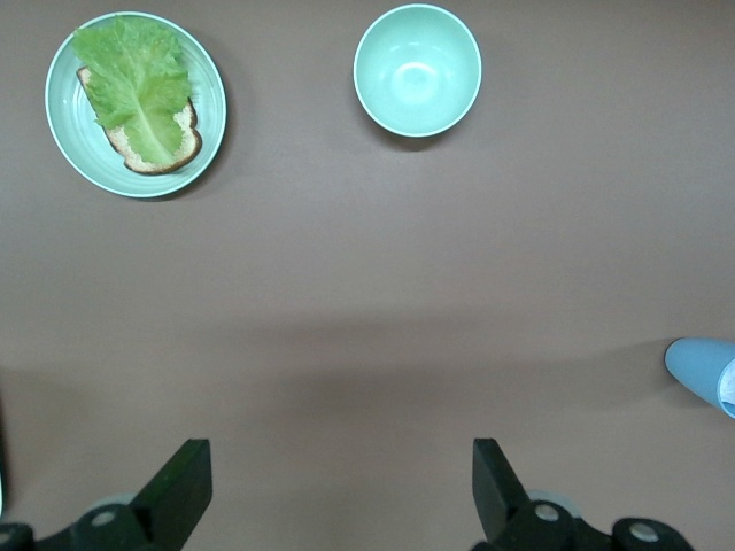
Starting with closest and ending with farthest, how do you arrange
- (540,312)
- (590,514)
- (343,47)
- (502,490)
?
1. (502,490)
2. (343,47)
3. (540,312)
4. (590,514)

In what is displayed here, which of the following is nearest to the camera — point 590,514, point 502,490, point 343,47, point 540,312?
point 502,490

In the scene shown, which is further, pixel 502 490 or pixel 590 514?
pixel 590 514

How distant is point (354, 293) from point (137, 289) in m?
0.27

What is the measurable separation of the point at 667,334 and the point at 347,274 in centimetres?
41.5

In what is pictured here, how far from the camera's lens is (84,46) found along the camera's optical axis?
484 mm

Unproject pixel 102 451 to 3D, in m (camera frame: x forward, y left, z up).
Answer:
(0.572, 0.348, -0.222)

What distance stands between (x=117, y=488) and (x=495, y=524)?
24.51 inches

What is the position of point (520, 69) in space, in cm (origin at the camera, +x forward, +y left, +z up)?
(51.9, -17.6, 24.8)

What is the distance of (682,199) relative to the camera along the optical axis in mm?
541

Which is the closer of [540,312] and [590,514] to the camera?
[540,312]

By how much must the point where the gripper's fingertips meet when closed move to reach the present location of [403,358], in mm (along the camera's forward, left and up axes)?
(397, -51, -36)

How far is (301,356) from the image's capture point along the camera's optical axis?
0.56m

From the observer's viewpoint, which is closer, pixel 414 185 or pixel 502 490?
pixel 502 490

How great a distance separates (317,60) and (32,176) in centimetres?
36.7

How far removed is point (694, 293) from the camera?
1.826 ft

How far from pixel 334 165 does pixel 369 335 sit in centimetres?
21.1

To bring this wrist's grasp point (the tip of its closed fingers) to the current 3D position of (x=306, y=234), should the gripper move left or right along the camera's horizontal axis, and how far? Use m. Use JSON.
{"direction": "left", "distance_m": 0.068}

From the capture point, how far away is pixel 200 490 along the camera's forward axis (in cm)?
14.3

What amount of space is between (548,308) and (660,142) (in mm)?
239

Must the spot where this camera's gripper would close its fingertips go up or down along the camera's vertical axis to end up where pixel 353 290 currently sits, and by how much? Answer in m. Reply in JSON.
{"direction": "up", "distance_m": 0.049}

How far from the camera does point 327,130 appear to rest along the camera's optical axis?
525mm

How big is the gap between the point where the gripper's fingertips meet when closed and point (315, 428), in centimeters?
43.2

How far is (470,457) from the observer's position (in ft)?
1.90

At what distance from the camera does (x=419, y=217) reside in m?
0.54

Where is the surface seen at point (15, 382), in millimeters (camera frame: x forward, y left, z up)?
(558, 450, -130)

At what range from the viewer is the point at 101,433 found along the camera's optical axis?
1.867 feet
